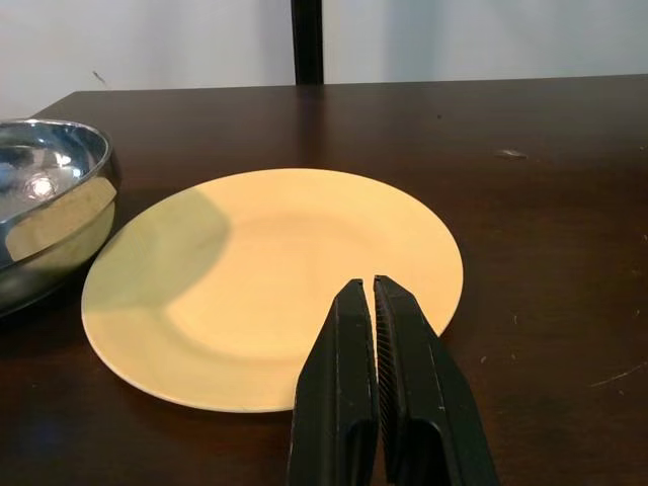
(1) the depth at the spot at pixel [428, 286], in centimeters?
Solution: 21.8
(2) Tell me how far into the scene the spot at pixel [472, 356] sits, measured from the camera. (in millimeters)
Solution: 200
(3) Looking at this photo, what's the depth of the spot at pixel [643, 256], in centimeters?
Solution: 25.6
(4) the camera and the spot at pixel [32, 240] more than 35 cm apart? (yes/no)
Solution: no
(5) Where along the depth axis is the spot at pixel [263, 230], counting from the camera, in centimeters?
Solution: 28.8
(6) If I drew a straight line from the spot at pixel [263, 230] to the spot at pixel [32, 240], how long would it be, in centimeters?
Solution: 13.4
